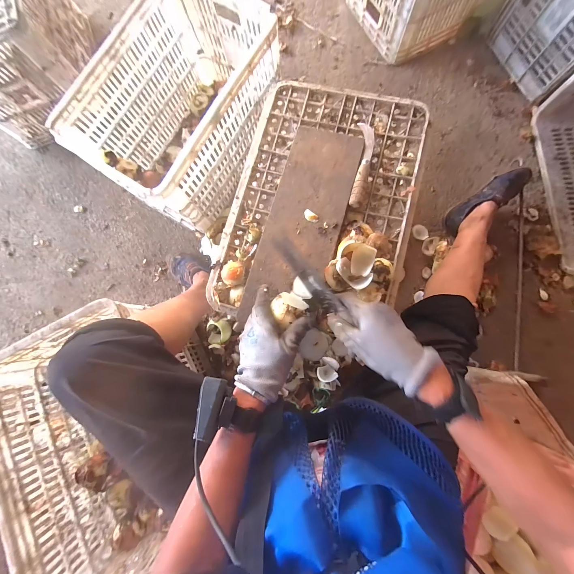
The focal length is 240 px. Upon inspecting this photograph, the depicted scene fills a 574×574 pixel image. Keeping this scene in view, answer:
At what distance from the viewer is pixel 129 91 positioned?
64.1 cm

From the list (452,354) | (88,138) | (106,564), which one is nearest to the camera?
(452,354)

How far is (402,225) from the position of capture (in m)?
0.444

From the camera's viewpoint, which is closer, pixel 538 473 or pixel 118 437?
pixel 538 473

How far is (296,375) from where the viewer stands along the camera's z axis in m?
0.636

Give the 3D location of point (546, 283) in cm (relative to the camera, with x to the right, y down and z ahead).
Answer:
(73.5, -1.1, 68.4)

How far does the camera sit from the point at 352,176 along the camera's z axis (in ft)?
1.503

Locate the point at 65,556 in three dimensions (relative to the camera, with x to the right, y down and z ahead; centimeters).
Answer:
(-42.5, 51.8, 46.4)

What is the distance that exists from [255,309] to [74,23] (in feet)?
3.938

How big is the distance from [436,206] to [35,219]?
3.988 ft

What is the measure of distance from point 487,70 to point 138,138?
1109mm

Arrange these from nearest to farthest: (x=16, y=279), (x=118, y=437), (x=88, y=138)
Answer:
1. (x=118, y=437)
2. (x=88, y=138)
3. (x=16, y=279)

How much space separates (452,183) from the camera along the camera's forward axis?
0.739m

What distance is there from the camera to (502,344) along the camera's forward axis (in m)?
0.660

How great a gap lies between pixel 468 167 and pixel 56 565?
4.440 ft

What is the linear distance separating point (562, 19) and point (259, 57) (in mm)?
759

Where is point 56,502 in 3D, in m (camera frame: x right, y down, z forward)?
(-0.472, 0.442, 0.495)

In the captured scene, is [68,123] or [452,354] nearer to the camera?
[452,354]

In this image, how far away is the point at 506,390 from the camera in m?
0.584

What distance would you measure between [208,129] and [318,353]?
20.86 inches

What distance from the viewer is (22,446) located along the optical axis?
48.6 centimetres

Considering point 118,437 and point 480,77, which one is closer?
point 118,437

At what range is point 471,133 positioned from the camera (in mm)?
761
